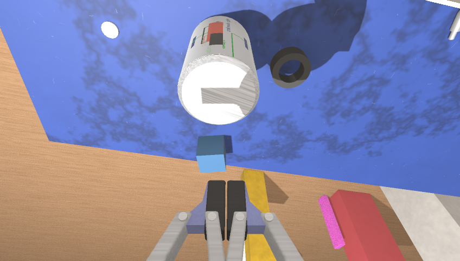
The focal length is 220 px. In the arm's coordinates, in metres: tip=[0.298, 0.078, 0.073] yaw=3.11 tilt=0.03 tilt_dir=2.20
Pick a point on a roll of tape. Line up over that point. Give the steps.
Roll of tape: at (295, 76)
Spot straight below the gripper: (225, 101)
Offset right in the image ≈ 0.094 m
Offset up in the image ≈ -0.030 m, after correcting for the viewing angle (in raw pixels, the point is above the landing spot)
Image right, in the arm's axes = (cos(yaw), sin(yaw)) = (cos(3.11), sin(3.11)) = (-1.000, 0.032)
Image up, in the arm's axes = (-sin(yaw), cos(yaw)) = (-0.032, -1.000)
Move = offset right × image right + offset up × image up = 0.094 × (-1.000, 0.032) + (-0.030) × (-0.032, -1.000) = (-0.093, 0.033) m
Target = tip + move = (0.298, 0.078) + (-0.093, 0.033) = (0.205, 0.111) m
Distance to move = √((-0.093)² + 0.033²) = 0.099 m
Lined up before the move (within 0.02 m)? 0.099 ≥ 0.02, so no
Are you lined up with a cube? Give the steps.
Cube: at (211, 154)
Spot straight below the gripper: (225, 101)
Offset right in the image ≈ -0.021 m
Offset up in the image ≈ -0.149 m
Image right, in the arm's axes = (cos(yaw), sin(yaw)) = (cos(3.11), sin(3.11)) = (-1.000, 0.032)
Image up, in the arm's axes = (-sin(yaw), cos(yaw)) = (-0.032, -1.000)
Move = offset right × image right + offset up × image up = -0.021 × (-1.000, 0.032) + (-0.149) × (-0.032, -1.000) = (0.026, 0.148) m
Target = tip + move = (0.298, 0.078) + (0.026, 0.148) = (0.324, 0.226) m
Distance to move = √(0.026² + 0.148²) = 0.150 m
Lined up (within 0.02 m)? 0.150 ≥ 0.02, so no
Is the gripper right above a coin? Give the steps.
Coin: at (109, 29)
Spot straight below the gripper: (225, 101)
Offset right in the image ≈ -0.136 m
Offset up in the image ≈ 0.026 m
Image right, in the arm's axes = (cos(yaw), sin(yaw)) = (cos(3.11), sin(3.11)) = (-1.000, 0.032)
Image up, in the arm's axes = (-sin(yaw), cos(yaw)) = (-0.032, -1.000)
Move = offset right × image right + offset up × image up = -0.136 × (-1.000, 0.032) + 0.026 × (-0.032, -1.000) = (0.135, -0.030) m
Target = tip + move = (0.298, 0.078) + (0.135, -0.030) = (0.433, 0.048) m
Distance to move = √(0.135² + (-0.030)²) = 0.138 m
Lined up (within 0.02 m)? 0.138 ≥ 0.02, so no
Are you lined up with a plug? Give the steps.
Plug: at (455, 27)
Spot straight below the gripper: (225, 101)
Offset right in the image ≈ 0.269 m
Offset up in the image ≈ 0.036 m
Image right, in the arm's axes = (cos(yaw), sin(yaw)) = (cos(3.11), sin(3.11)) = (-1.000, 0.032)
Image up, in the arm's axes = (-sin(yaw), cos(yaw)) = (-0.032, -1.000)
Move = offset right × image right + offset up × image up = 0.269 × (-1.000, 0.032) + 0.036 × (-0.032, -1.000) = (-0.270, -0.027) m
Target = tip + move = (0.298, 0.078) + (-0.270, -0.027) = (0.028, 0.051) m
Distance to move = √((-0.270)² + (-0.027)²) = 0.271 m
Lined up (within 0.02 m)? 0.271 ≥ 0.02, so no
